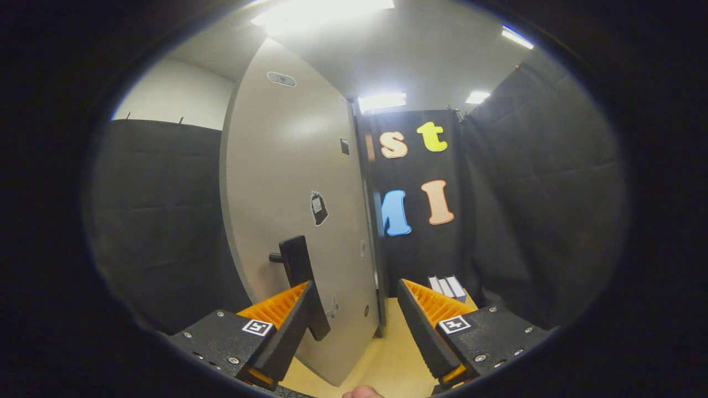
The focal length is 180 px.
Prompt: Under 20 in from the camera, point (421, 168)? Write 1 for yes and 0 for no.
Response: 0

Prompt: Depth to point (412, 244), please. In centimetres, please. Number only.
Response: 98.5

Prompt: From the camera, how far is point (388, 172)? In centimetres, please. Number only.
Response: 104.5

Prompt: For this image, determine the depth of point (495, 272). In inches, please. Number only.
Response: 27.9

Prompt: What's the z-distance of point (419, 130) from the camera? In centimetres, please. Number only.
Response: 105.9

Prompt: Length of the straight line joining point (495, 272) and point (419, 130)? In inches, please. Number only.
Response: 43.6

